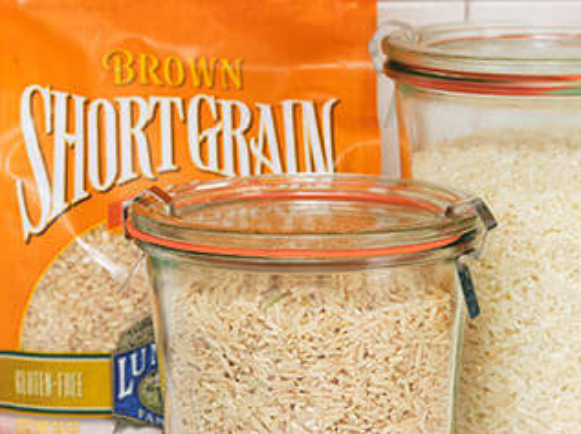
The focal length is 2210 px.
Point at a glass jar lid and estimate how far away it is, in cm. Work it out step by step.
Position in the image: (310, 218)
Endpoints: (123, 218), (493, 222)
Size in pixels = sqrt((493 - 123)^2 + (222 - 218)^2) = 370 px
True size: about 11.7 cm
Distance from the camera = focal length * true size / size in pixels = 2210 * 11.7 / 370 = 69.9 cm
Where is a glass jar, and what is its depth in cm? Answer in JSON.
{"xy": [559, 240], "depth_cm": 72.1}
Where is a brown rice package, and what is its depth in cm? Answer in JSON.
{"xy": [151, 83], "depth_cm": 78.7}
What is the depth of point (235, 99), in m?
0.792
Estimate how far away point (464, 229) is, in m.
0.685
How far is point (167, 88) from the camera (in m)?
0.788
